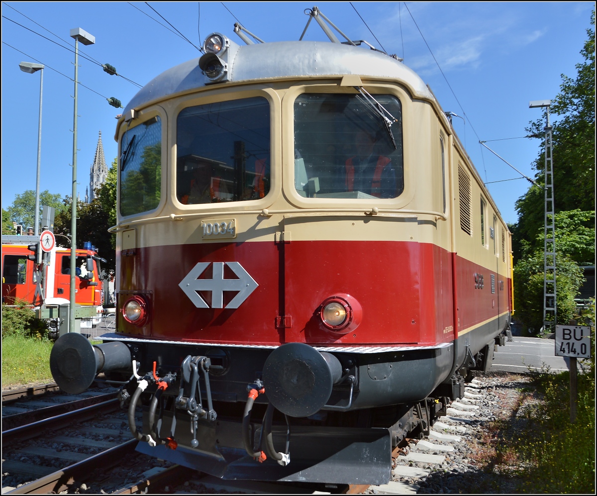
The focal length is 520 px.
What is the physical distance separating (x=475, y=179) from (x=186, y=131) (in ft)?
13.6

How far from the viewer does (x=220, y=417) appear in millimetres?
4035

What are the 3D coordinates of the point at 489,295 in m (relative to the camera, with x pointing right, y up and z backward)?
(3.01, -0.75, -8.27)

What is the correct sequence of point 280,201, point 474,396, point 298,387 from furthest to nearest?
point 474,396, point 280,201, point 298,387

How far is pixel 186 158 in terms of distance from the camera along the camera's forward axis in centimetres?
424

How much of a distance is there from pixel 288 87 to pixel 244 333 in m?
1.85

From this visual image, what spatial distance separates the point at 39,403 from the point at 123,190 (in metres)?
4.48

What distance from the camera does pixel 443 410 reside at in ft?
21.4

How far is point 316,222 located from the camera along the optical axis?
12.4 ft

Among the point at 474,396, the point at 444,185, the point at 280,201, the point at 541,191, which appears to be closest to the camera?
the point at 280,201

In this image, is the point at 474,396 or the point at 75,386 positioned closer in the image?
the point at 75,386

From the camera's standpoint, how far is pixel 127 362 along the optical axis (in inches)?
159

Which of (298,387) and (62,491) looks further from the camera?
(62,491)

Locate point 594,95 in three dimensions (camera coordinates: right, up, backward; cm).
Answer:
(228, 117, -404)

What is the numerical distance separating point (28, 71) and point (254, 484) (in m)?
14.1

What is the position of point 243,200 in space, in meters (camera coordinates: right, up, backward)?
(-0.42, 0.36, -4.00)

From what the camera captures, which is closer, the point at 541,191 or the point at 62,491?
the point at 62,491

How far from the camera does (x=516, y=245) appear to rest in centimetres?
3997

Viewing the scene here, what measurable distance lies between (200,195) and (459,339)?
2.70 metres

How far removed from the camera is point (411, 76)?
4.02 meters

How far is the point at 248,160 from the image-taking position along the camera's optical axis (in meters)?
4.01

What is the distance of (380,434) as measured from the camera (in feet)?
12.4

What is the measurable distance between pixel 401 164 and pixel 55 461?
4337mm
